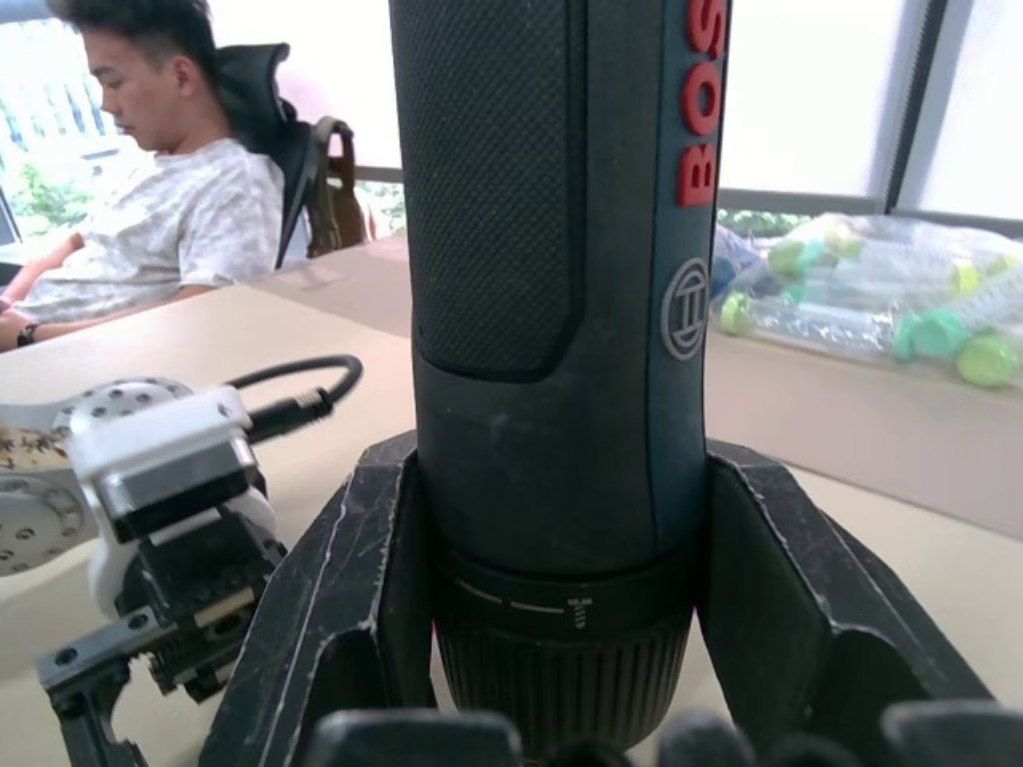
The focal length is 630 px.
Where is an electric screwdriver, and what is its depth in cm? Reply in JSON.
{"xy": [560, 120], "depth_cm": 5.8}
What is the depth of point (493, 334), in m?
0.066
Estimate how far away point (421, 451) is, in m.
0.080
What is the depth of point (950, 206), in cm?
76.3
